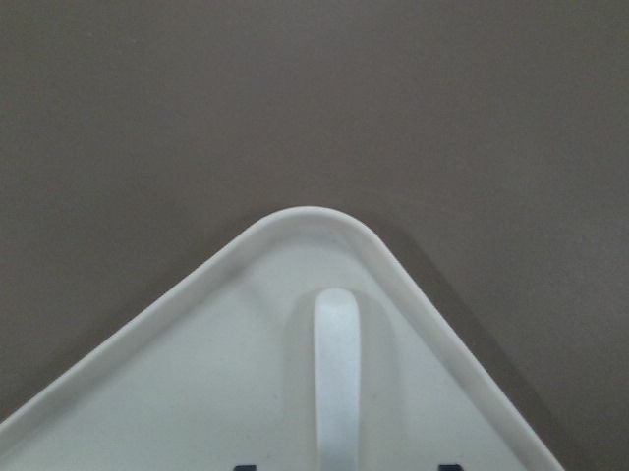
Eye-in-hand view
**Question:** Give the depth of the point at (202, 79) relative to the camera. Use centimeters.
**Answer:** Around 18.1 centimeters

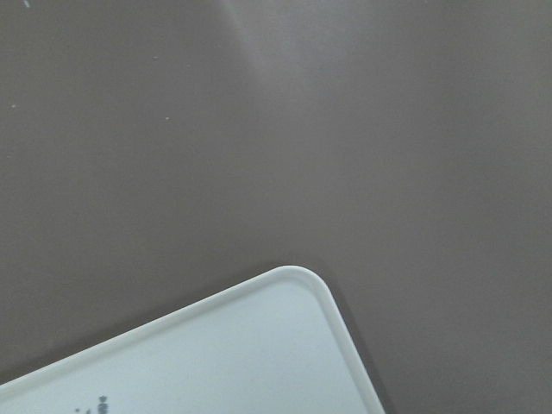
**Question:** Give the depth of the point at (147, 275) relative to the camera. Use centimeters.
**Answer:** Around 32.3 centimeters

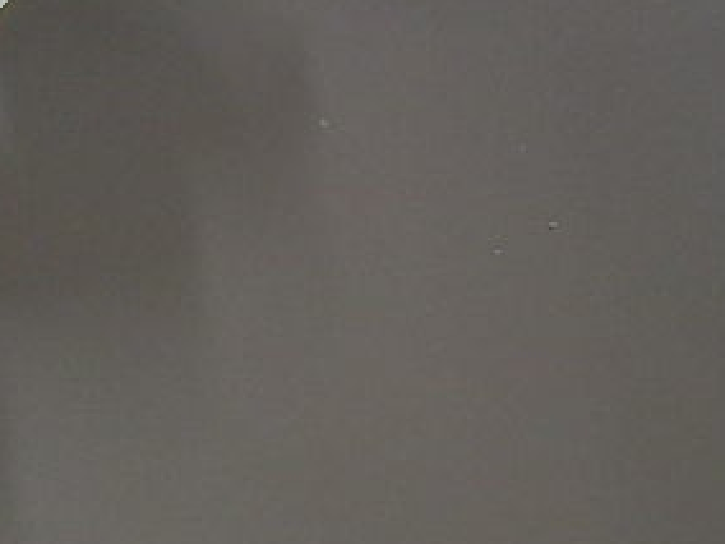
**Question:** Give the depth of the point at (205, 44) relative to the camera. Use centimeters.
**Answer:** Around 45.0 centimeters

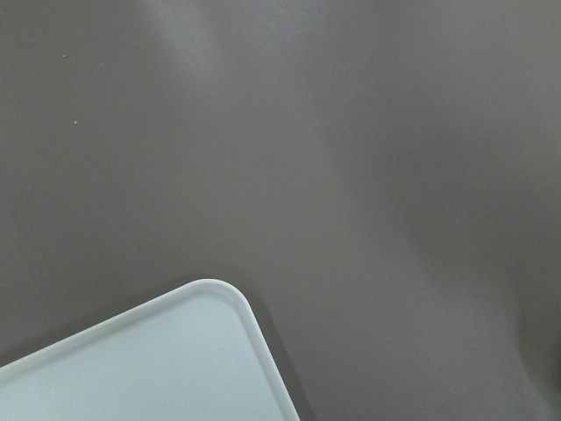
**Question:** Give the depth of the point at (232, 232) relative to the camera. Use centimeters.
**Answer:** Around 33.1 centimeters

